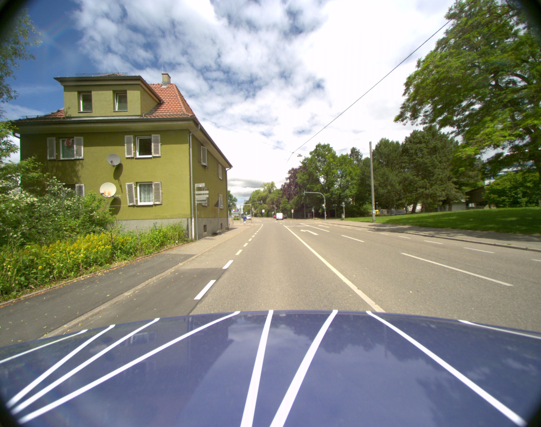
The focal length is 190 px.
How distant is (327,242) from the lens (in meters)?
10.4

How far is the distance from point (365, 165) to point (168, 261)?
141 ft

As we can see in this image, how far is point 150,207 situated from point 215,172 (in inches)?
255

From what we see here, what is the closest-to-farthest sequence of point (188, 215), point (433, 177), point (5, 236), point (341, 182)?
point (5, 236) → point (188, 215) → point (433, 177) → point (341, 182)

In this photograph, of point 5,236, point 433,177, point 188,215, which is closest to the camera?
point 5,236

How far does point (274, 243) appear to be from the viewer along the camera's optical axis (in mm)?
10874

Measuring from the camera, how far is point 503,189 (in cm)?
2295

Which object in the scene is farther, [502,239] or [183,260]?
[502,239]

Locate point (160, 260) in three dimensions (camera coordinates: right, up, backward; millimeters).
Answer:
(-4252, -1700, -7257)

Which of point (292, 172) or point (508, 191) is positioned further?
point (292, 172)

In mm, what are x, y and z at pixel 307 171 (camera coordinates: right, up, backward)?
(8937, 10839, -46895)

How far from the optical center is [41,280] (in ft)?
13.7

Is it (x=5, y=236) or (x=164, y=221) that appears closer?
(x=5, y=236)

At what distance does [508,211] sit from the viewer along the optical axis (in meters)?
19.0

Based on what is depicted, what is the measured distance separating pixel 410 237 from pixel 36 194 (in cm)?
1818

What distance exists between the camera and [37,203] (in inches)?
266

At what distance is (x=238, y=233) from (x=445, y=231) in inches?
608

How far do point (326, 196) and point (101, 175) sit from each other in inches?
1595

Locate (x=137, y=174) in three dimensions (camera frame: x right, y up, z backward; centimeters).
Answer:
(-767, 236, -1084)

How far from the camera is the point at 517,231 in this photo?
33.4ft

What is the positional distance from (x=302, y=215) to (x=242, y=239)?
44594mm

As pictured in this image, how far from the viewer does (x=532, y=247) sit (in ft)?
24.5

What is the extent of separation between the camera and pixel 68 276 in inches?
188
